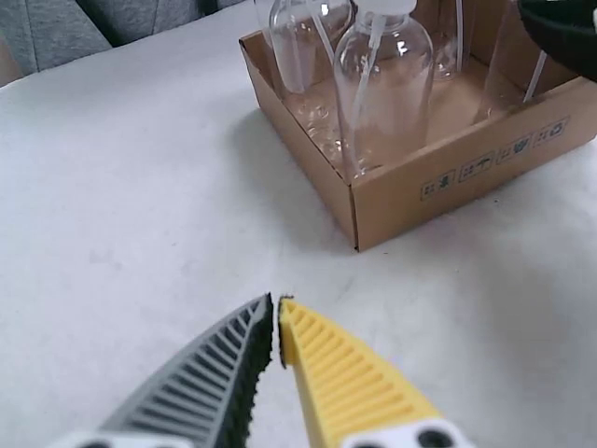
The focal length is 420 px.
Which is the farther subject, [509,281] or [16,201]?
[16,201]

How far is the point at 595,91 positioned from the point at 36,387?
12.82 inches

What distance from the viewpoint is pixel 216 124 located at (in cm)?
32.8

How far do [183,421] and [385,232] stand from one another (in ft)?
0.527

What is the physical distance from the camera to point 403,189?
7.97 inches

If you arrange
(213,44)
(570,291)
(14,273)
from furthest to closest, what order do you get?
(213,44) → (14,273) → (570,291)

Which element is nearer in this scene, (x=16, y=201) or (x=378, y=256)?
(x=378, y=256)

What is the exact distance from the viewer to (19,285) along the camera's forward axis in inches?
10.66

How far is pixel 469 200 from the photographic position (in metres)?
0.234

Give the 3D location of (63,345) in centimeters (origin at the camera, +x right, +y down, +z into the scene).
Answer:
(-13.1, 6.6, 23.6)

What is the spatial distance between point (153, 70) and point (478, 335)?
0.360m

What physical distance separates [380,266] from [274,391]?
8.2 cm

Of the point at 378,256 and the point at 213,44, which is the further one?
the point at 213,44

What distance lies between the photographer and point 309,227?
24.8cm

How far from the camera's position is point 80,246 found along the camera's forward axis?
0.911 feet

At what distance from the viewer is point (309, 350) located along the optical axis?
11.3 cm

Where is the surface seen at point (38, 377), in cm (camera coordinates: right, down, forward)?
(-14.1, 8.1, 22.8)

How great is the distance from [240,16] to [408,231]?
31.1cm

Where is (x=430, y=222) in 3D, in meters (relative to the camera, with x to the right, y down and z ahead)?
(0.073, -0.002, 0.233)

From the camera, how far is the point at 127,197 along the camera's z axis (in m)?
0.296

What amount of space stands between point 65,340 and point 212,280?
0.291 ft

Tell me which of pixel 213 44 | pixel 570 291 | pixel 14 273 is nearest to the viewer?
pixel 570 291

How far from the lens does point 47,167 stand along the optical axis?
0.339 meters
